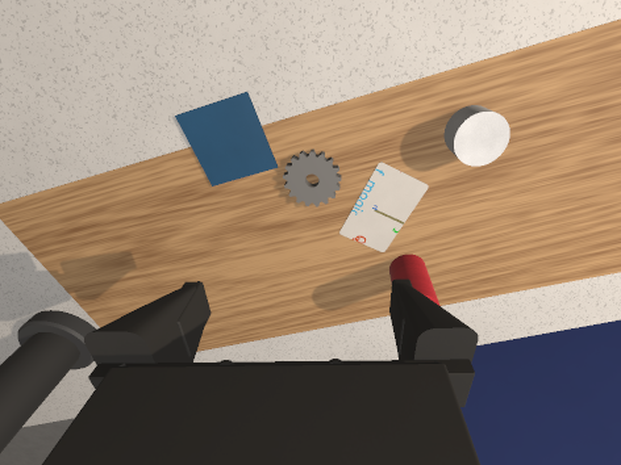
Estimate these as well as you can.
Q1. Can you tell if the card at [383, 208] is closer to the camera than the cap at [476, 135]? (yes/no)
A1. no

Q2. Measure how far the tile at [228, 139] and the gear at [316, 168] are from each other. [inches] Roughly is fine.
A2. 3 inches

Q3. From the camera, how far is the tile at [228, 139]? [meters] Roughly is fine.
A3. 0.29 meters

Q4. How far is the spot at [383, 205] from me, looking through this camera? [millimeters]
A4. 308 millimeters

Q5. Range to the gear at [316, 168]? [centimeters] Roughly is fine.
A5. 29 centimeters

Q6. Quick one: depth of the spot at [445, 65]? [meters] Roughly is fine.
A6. 0.24 meters

